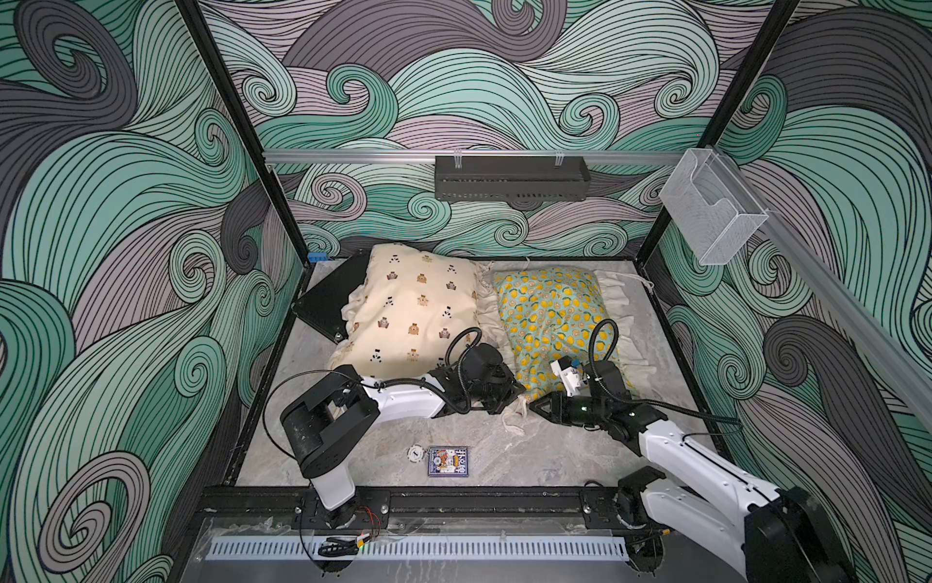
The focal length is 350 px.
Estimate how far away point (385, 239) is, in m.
1.221
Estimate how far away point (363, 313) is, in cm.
93.1
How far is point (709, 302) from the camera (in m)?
0.958
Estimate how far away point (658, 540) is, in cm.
71.4
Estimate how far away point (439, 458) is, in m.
0.801
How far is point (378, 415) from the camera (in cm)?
47.1
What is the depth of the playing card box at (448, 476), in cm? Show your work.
Edges: (427, 475), (468, 476)
Physical span ≈ 9.2 cm
Apparent span = √((468 - 427)² + (476 - 475)²) = 41 px
Distance = focal length · physical span / apparent span = 350 · 9.2 / 41 = 78.5 cm
